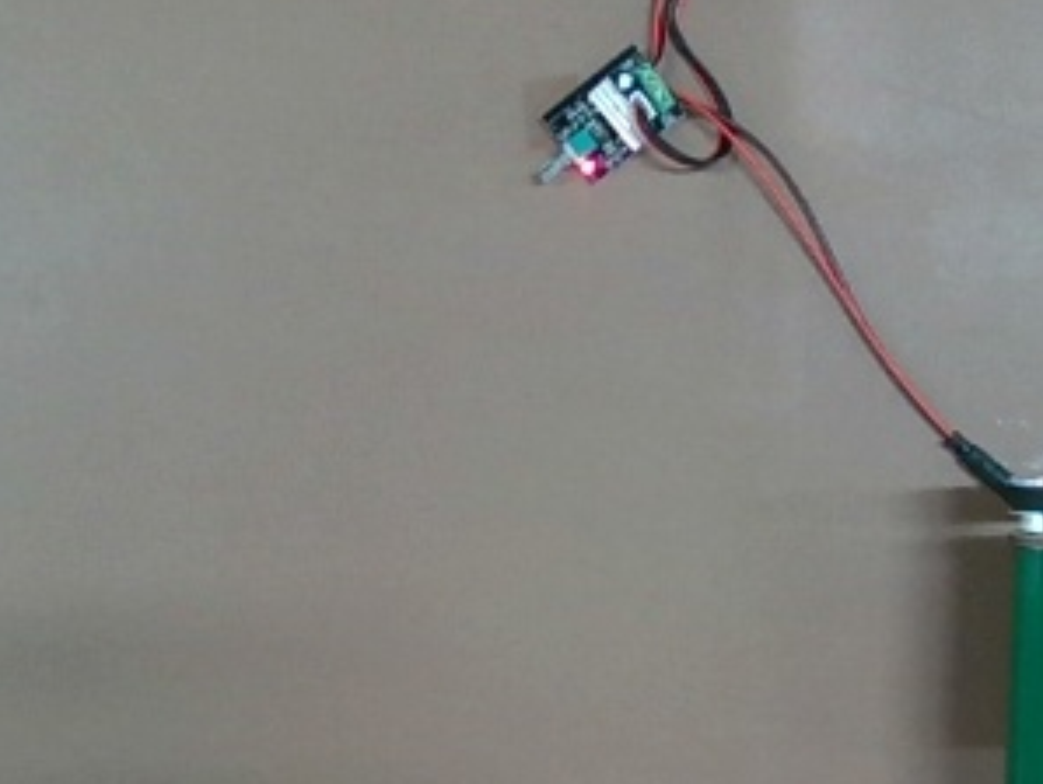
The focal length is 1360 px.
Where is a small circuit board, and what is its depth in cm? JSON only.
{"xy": [624, 99], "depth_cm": 56.3}
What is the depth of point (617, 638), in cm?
60.3
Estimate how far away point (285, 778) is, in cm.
60.6
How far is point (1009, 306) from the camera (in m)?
0.590
